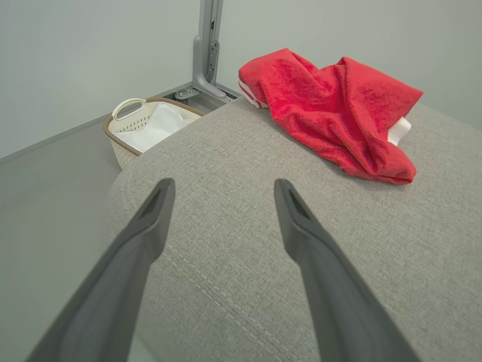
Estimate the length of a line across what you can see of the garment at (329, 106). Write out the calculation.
True size ≈ 20.6 cm
Endpoints: (243, 65), (397, 139)
Size in pixels = √((397 - 243)² + (139 - 65)²) = 171 px
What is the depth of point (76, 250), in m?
0.47
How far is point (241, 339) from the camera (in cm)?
16.3
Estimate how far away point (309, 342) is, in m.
0.16
